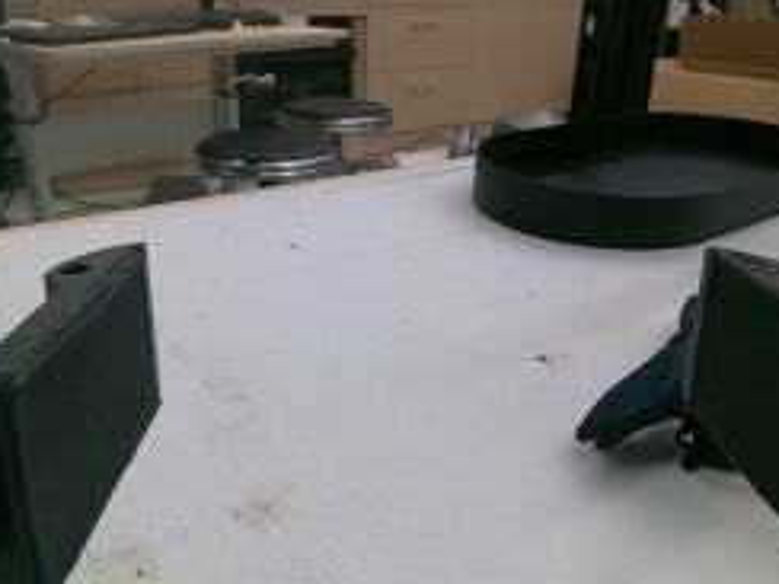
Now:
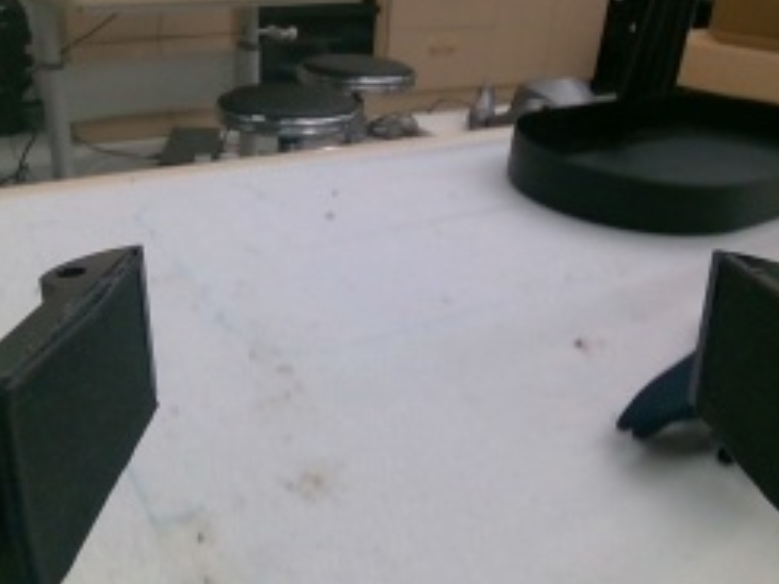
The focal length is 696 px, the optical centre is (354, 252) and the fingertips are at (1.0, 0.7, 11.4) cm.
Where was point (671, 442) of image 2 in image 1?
[634, 450]
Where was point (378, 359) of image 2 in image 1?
[335, 382]
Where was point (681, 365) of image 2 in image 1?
[639, 374]
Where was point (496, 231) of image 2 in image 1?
[460, 253]
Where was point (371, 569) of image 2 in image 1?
out of view
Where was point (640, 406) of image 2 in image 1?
[600, 417]
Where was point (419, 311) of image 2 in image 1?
[380, 333]
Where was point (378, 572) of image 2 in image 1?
out of view
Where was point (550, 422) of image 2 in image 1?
[510, 437]
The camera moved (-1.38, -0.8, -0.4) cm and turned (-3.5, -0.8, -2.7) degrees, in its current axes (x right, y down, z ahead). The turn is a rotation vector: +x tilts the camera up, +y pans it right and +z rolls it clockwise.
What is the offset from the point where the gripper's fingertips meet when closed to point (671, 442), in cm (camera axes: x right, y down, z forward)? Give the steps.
Same point in image 1: (634, 450)
Lens distortion: small
With the camera's turn undone = (634, 450) rotated by (3.5, 0.8, 2.7) degrees = (632, 419)
Parallax in x = 632 - 671 = -39 px
Pixels from centre = 632 - 354 = 278 px
Depth = (focal length · move right - pixels from centre · move ahead) / parallax = (696 · (-1.38) - 278 · (-0.4)) / (-39) = (-960.48 - (-111.2)) / (-39) = -849.28 / (-39) = 21.8 cm
Right of the camera = (x - centre x) · depth / focal length = (671 - 354) · 21.8 / 696 = 9.9 cm
Down from the camera = (y - centre y) · depth / focal length = (442 - 252) · 21.8 / 696 = 6.0 cm
From the fingertips = (right, down, depth) - fingertips = (9.9, 6.0, 21.8) - (1.0, 0.7, 11.4) = (8.9, 5.3, 10.4) cm
Between the fingers? no
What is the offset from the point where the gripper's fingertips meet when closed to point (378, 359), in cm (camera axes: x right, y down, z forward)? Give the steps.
Same point in image 1: (335, 382)
Lens distortion: small
With the camera's turn undone = (335, 382) rotated by (3.5, 0.8, 2.7) degrees = (340, 338)
Parallax in x = 340 - 378 = -38 px
Pixels from centre = 340 - 354 = -14 px
Depth = (focal length · move right - pixels from centre · move ahead) / parallax = (696 · (-1.38) - (-14) · (-0.4)) / (-38) = (-960.48 - 5.6) / (-38) = -966.08 / (-38) = 25.4 cm
Right of the camera = (x - centre x) · depth / focal length = (378 - 354) · 25.4 / 696 = 0.9 cm
Down from the camera = (y - centre y) · depth / focal length = (359 - 252) · 25.4 / 696 = 3.9 cm
From the fingertips = (right, down, depth) - fingertips = (0.9, 3.9, 25.4) - (1.0, 0.7, 11.4) = (-0.1, 3.2, 14.0) cm
Between the fingers? no
